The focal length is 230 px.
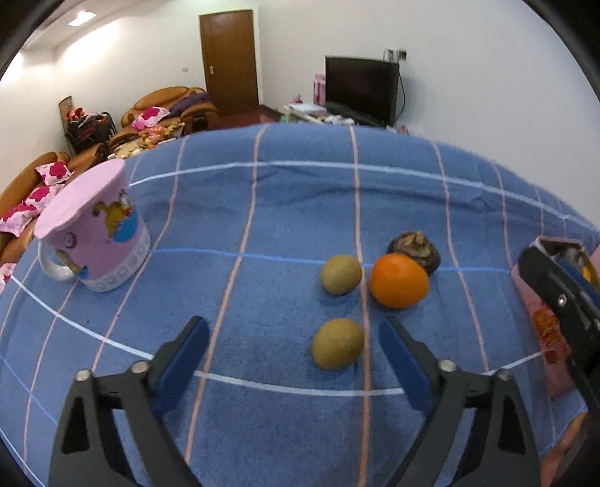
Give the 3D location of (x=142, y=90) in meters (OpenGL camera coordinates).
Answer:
(-2.410, 2.644, -2.338)

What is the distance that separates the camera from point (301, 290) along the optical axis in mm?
149

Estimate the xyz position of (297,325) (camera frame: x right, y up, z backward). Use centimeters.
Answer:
(0.2, -4.1, -13.2)

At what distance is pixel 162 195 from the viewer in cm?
21.0

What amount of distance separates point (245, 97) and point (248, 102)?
122mm

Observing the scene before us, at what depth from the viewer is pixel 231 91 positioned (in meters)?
3.100

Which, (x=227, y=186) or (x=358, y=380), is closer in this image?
(x=358, y=380)

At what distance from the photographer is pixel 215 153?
203mm

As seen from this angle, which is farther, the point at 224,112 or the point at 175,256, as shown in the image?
the point at 224,112

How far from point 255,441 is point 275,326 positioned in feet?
0.226

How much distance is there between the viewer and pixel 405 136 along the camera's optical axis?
0.625ft

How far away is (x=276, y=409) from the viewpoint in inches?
3.88

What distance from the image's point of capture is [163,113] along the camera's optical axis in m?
2.271

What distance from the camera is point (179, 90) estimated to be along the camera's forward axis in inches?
97.69

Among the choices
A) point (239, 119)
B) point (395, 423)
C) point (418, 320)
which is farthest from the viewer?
point (239, 119)

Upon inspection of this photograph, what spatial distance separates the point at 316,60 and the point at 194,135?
2.429 m

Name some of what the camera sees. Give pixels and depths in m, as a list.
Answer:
- dark fruit [414, 248]: 0.147 m
- blue cloth [285, 210]: 0.192 m

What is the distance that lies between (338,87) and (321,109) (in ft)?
0.866
